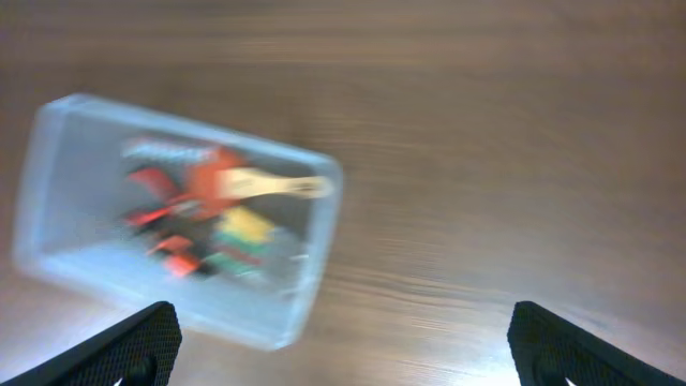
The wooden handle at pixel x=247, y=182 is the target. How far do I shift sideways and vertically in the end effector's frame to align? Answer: left 113 millimetres, down 92 millimetres
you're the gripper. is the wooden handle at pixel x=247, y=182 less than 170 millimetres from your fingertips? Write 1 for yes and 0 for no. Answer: 0
